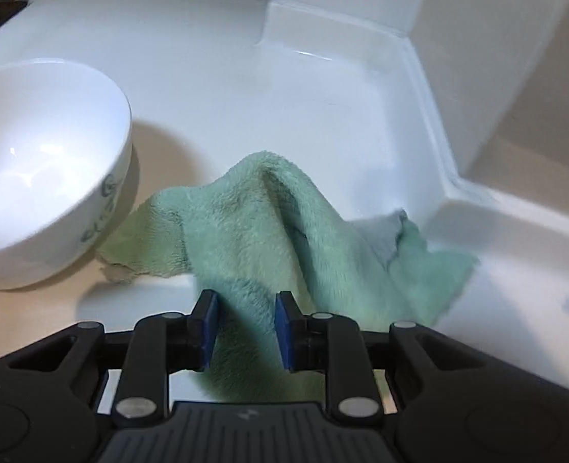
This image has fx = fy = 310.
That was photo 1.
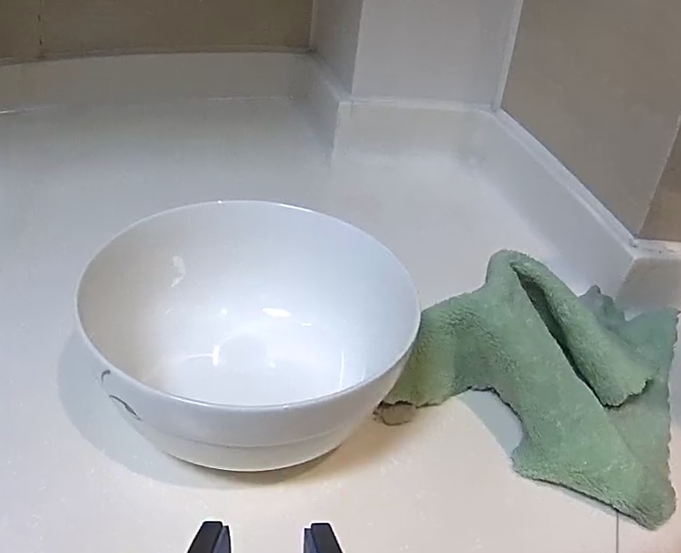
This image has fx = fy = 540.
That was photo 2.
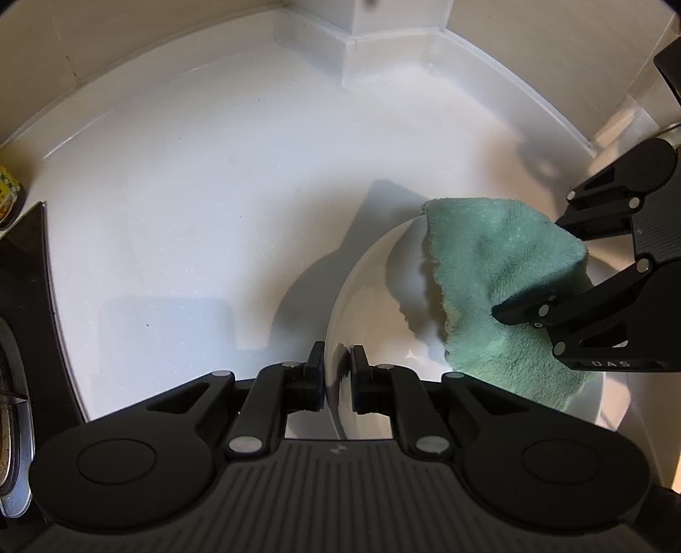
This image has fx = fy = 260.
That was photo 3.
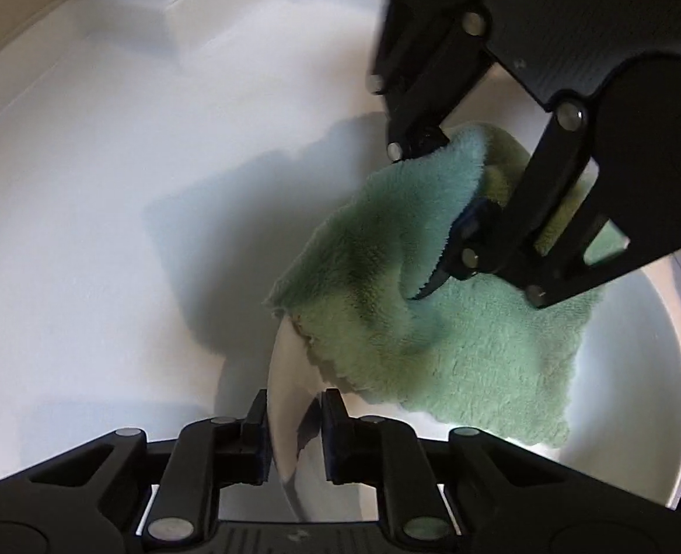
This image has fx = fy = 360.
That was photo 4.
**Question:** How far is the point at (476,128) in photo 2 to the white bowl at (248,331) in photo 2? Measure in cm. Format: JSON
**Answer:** {"estimate_cm": 39.2}

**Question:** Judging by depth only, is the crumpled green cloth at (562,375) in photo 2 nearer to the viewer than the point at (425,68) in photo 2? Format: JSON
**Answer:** {"estimate": true}

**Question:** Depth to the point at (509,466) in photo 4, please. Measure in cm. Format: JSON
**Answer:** {"estimate_cm": 7.4}

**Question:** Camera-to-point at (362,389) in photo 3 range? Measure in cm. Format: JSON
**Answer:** {"estimate_cm": 9.3}

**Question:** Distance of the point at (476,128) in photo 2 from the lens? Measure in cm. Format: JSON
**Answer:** {"estimate_cm": 58.3}

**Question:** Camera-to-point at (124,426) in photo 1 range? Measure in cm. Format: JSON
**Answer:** {"estimate_cm": 4.9}

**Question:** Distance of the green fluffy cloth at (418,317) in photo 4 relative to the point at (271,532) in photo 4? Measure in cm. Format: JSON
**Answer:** {"estimate_cm": 10.9}

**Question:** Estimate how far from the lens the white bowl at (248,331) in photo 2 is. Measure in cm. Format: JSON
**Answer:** {"estimate_cm": 31.6}

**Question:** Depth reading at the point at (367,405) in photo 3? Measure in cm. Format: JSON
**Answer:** {"estimate_cm": 9.5}

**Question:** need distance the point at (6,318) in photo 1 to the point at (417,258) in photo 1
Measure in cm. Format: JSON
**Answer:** {"estimate_cm": 27.7}

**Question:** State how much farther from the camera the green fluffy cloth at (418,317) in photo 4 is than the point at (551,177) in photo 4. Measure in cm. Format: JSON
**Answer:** {"estimate_cm": 6.0}

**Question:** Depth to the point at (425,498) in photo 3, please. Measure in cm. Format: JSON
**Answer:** {"estimate_cm": 3.7}

